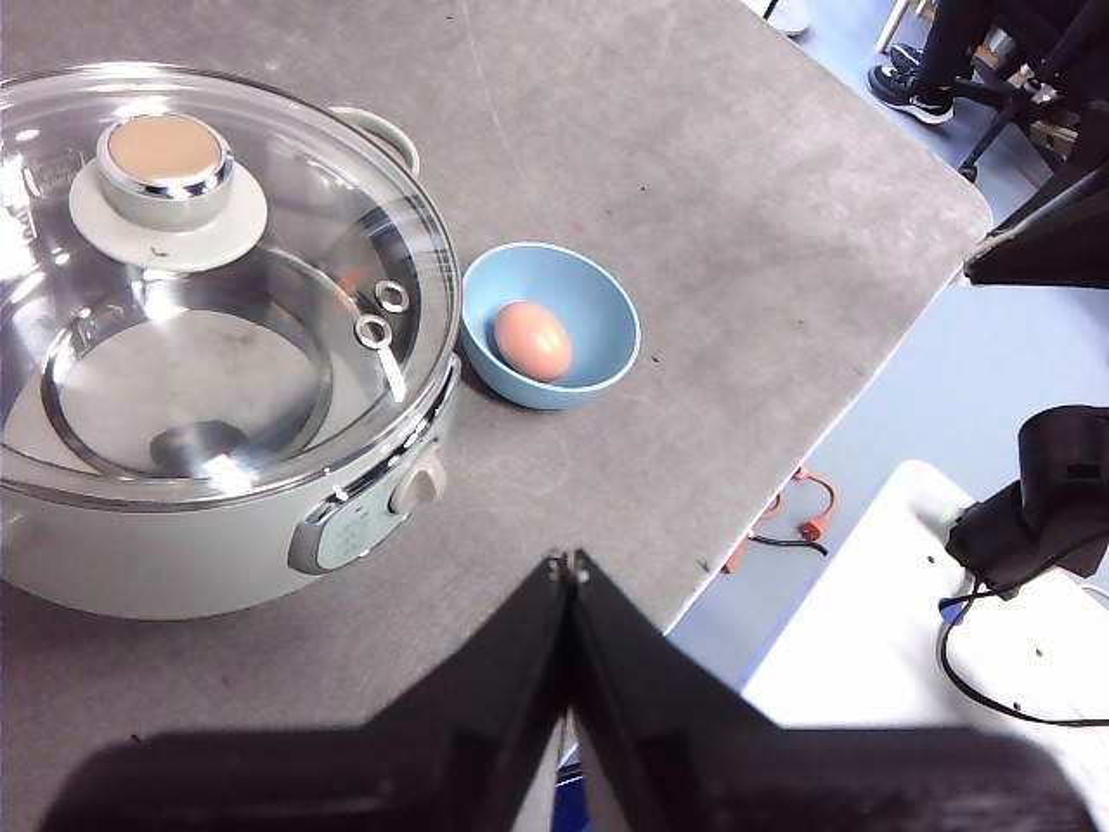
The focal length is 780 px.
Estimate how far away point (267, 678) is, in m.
0.388
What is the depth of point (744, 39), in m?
0.869
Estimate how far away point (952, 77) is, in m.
2.517
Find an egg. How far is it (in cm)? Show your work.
Position in the image: (534, 340)
Endpoints: (494, 321), (571, 359)
Apparent size = √((571 − 494)² + (359 − 321)²) = 86 px
True size ≈ 5.6 cm
Distance = focal length × true size ÷ apparent size = 780 × 5.6 ÷ 86 = 50.8 cm
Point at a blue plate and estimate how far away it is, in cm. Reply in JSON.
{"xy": [590, 286], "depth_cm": 53.2}
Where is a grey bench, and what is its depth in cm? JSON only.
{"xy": [728, 191], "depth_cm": 71.1}
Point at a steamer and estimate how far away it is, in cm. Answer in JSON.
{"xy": [210, 520], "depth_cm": 29.8}
